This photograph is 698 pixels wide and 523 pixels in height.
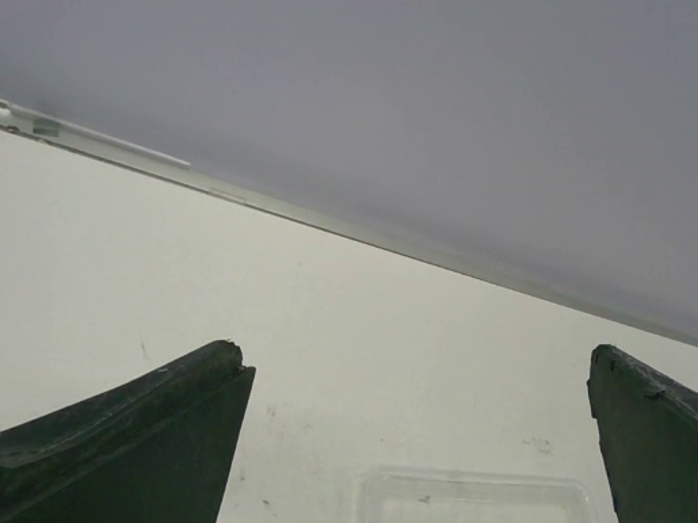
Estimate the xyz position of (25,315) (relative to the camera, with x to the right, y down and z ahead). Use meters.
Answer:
(-0.249, 0.043, 0.493)

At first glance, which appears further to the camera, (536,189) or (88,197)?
(536,189)

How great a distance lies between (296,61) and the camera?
21.72 inches

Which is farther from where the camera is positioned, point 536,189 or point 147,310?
point 536,189

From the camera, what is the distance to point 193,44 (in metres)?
0.55

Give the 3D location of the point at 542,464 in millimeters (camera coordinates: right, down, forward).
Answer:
(200, 209, 575)

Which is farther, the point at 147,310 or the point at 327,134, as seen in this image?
the point at 327,134

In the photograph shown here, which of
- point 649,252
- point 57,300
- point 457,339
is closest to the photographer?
point 57,300

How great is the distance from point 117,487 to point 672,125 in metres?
0.61

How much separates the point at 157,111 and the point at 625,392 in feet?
1.90

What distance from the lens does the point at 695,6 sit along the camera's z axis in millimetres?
468

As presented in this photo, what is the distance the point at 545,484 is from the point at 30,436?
0.57 m

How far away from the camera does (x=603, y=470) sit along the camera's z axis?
597 millimetres

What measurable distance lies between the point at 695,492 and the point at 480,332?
589mm

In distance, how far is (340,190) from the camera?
66.5 centimetres

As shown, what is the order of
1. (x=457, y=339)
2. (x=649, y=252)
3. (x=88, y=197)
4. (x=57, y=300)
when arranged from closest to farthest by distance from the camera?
(x=57, y=300), (x=88, y=197), (x=457, y=339), (x=649, y=252)

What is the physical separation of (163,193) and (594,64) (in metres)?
0.43

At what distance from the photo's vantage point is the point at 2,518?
0.07 m

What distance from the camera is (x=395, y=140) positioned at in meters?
0.61

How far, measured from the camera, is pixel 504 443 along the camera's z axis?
573mm

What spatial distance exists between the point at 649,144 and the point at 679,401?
1.869 ft

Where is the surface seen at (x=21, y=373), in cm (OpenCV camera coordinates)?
(-23.8, 8.3, 46.4)

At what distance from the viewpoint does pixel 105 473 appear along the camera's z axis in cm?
9.1
